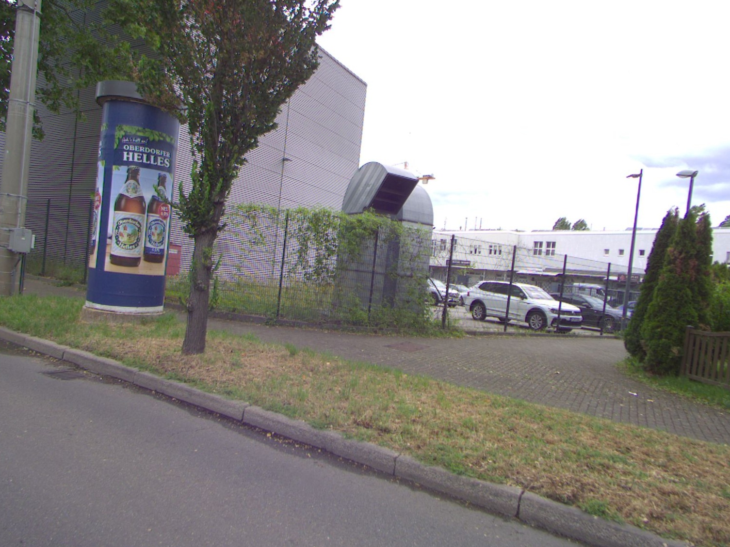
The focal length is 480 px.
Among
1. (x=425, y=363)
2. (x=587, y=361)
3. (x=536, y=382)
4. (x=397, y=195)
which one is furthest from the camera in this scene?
(x=397, y=195)

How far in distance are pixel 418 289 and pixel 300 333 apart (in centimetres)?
368

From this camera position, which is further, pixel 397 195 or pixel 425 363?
pixel 397 195

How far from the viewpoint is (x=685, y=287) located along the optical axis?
9.76 m

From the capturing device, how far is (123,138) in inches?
328

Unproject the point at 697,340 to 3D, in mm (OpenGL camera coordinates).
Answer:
(6464, -1269, -9584)

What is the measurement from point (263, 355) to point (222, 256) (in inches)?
61.6

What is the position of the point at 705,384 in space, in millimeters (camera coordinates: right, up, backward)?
(6182, -1955, -8936)

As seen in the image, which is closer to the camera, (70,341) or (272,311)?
(70,341)

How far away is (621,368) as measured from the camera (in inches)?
433

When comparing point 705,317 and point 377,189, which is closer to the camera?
point 705,317

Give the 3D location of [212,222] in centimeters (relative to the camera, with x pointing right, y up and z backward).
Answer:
(-204, 65, -632)

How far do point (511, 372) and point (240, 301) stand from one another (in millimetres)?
7127

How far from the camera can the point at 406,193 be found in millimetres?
12868

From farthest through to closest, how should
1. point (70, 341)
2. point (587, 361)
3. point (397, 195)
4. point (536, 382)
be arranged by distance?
1. point (397, 195)
2. point (587, 361)
3. point (536, 382)
4. point (70, 341)

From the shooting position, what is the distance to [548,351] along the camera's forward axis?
12.4m

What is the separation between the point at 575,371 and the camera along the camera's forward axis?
32.7 feet

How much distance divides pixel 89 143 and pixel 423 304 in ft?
52.0

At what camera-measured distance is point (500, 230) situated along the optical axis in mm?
79666

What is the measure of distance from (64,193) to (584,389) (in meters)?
21.4

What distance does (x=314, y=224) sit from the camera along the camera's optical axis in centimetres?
1139

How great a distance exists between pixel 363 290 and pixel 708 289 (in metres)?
7.15

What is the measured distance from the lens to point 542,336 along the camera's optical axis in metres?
15.4
